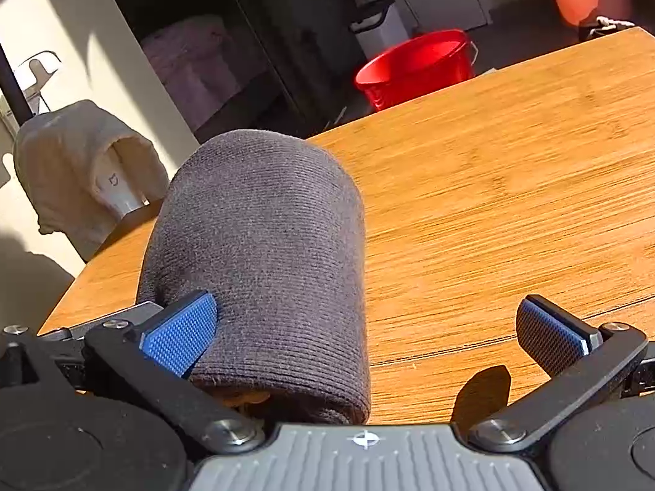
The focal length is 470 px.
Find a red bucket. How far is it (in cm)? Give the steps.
Pixel: (445, 68)
Edge pixels: (358, 88), (466, 49)
Apparent size = √((466 - 358)² + (88 - 49)²) = 115 px
True size ≈ 30.5 cm
Distance = focal length · true size / apparent size = 470 · 30.5 / 115 = 124.7 cm
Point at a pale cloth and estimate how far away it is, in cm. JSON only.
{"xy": [61, 146], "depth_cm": 47.4}
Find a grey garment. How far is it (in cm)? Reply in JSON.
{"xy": [291, 235], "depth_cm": 15.6}
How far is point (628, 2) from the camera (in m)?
1.69
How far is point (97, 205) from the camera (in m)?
0.51
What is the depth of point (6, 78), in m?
0.49
